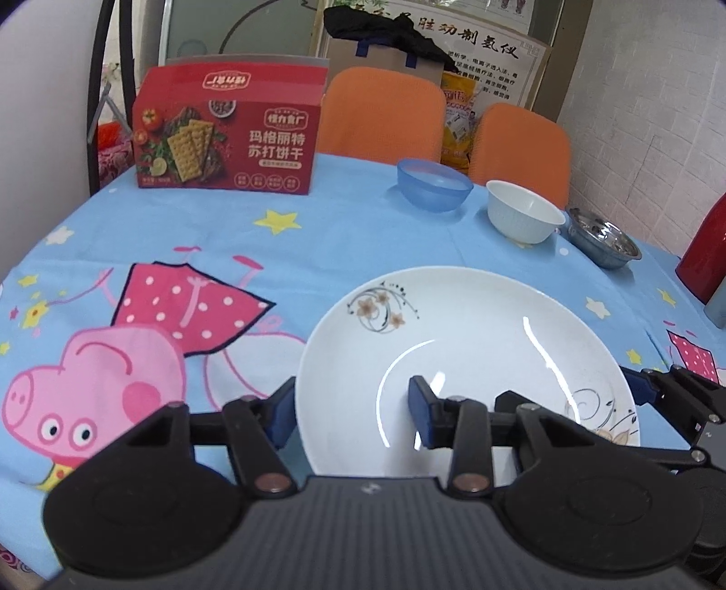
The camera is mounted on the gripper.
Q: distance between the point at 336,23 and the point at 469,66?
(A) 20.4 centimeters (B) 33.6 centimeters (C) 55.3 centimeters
(C) 55.3 centimeters
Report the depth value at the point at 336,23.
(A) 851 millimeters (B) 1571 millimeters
(A) 851 millimeters
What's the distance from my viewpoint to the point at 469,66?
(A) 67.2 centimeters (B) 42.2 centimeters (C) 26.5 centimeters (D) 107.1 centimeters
(D) 107.1 centimeters
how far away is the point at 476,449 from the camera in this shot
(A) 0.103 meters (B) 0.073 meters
(B) 0.073 meters
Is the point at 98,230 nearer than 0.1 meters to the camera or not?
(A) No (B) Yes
(A) No
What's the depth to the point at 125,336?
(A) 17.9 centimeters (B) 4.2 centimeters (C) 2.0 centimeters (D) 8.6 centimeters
(A) 17.9 centimeters
